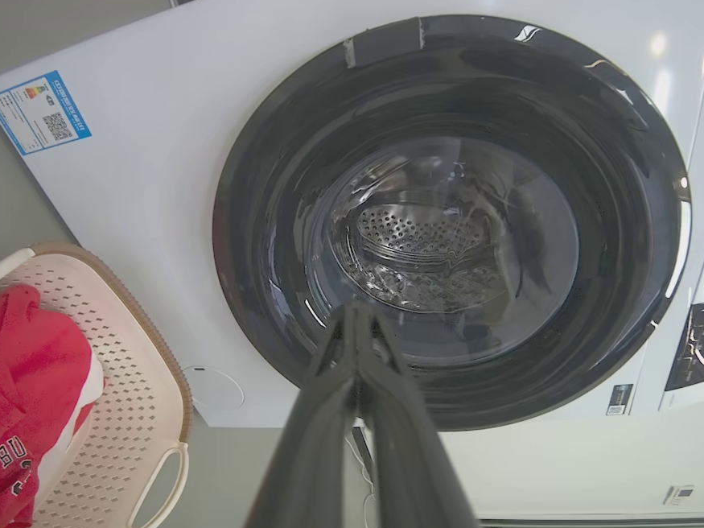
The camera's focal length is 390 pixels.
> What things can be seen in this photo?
A white washing machine with a dark round door, a blue and white label with a QR code, a beige basket holding red and white fabric, and a dark gripper.
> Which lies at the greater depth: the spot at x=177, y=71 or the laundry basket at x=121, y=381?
The laundry basket at x=121, y=381
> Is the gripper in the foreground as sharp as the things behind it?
No, the gripper looks blurrier than the things behind it.
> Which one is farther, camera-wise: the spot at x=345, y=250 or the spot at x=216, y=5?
The spot at x=345, y=250
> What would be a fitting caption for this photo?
A gripper points toward the closed round door of a front-loading washing machine.
